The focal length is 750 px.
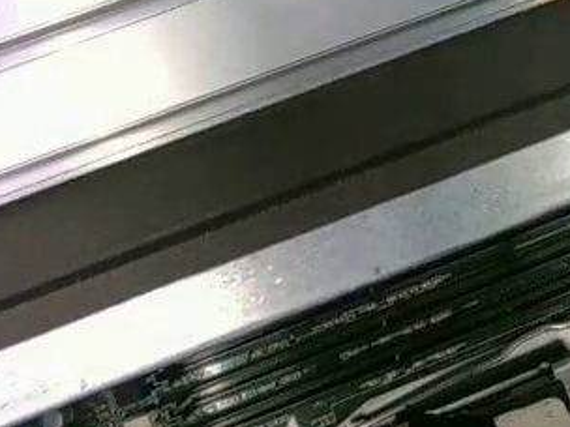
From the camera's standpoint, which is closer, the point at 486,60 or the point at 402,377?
the point at 486,60

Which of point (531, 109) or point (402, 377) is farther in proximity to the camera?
point (402, 377)

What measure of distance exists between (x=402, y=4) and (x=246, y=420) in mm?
133

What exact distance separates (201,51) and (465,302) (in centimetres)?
11.1

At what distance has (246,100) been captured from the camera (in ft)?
0.767

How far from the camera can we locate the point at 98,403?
0.227m

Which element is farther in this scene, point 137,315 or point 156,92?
point 156,92

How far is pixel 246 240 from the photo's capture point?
0.230 ft

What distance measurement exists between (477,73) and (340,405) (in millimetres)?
167

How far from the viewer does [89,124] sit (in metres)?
0.236

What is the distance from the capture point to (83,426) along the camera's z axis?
227 mm

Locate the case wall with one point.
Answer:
(374, 135)

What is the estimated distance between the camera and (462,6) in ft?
0.741

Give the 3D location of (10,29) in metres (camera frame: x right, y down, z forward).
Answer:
(-0.083, -0.057, 0.238)

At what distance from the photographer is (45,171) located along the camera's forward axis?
23.9cm

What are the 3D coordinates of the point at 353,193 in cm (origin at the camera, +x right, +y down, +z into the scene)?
(0.6, -0.2, 6.9)

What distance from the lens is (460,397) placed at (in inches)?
8.35
